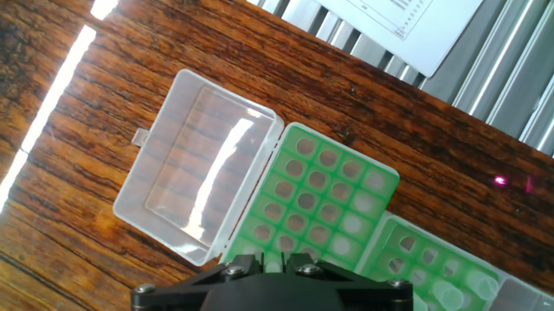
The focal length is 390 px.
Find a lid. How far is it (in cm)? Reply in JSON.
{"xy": [209, 142], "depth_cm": 40.2}
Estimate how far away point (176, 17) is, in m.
0.40
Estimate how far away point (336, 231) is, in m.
0.27
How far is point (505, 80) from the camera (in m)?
0.40
